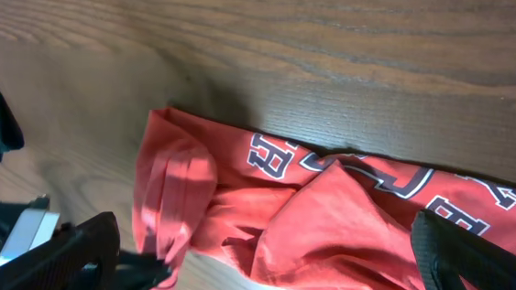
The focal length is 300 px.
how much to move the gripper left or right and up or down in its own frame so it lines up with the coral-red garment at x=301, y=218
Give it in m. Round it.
right 0.03 m / down 0.12 m

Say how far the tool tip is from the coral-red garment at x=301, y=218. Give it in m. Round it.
0.19 m

